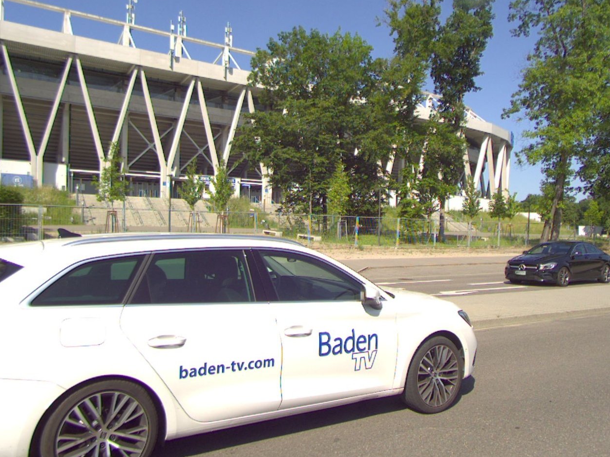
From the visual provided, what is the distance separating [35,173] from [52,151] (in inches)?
779

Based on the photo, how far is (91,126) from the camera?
6059 centimetres

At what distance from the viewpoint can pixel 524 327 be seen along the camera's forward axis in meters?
7.59

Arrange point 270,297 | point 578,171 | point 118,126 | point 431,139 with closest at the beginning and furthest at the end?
1. point 270,297
2. point 431,139
3. point 578,171
4. point 118,126

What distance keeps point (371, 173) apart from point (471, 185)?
9589mm

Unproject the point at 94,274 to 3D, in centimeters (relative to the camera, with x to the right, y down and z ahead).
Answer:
(-120, 26, 271)

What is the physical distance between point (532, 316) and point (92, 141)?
258 feet

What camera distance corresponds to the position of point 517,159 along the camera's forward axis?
37.3m

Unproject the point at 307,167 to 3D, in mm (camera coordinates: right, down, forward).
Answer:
(178, -5317, 43420)

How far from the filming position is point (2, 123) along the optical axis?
6709cm

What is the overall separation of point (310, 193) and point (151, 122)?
3012cm

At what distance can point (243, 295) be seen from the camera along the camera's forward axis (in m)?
3.20

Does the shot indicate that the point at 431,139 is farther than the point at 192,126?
No

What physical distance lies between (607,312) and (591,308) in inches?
25.9

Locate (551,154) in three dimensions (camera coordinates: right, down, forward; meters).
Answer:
(19.02, -5.51, 38.00)

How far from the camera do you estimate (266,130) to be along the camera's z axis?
42393 millimetres

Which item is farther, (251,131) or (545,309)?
(251,131)

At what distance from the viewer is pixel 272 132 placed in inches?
1675

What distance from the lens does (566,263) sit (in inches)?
619

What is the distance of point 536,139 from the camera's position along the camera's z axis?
124ft

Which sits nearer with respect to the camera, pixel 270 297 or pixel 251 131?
pixel 270 297

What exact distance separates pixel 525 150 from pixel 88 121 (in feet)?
200

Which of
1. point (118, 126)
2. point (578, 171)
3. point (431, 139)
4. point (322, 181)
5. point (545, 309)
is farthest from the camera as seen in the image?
point (118, 126)
